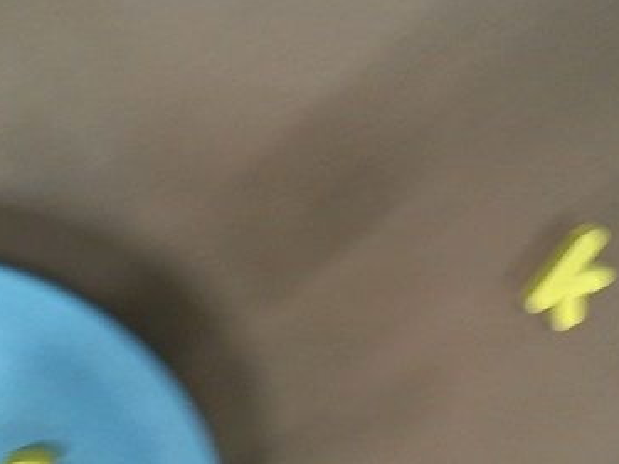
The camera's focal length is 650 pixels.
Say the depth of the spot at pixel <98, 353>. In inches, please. 8.5 inches
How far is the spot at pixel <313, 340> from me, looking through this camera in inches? 9.3 inches
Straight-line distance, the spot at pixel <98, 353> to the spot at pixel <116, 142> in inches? 2.8 inches
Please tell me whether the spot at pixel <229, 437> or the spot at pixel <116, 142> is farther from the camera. the spot at pixel <229, 437>
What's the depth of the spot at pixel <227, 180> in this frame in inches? 8.4 inches
